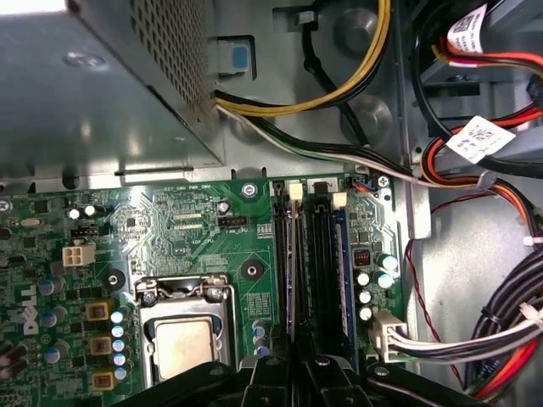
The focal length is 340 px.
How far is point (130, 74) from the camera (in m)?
0.060
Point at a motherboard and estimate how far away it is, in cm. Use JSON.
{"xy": [132, 286], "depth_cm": 18.2}
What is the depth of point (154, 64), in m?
0.072
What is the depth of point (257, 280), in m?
0.183
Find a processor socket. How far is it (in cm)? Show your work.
Pixel: (187, 313)
Endpoints: (141, 332), (235, 324)
Apparent span = √((235 − 141)² + (332 − 324)²) = 94 px
True span ≈ 4.9 cm
Depth = focal length × true span ÷ apparent span = 340 × 4.9 ÷ 94 = 17.7 cm
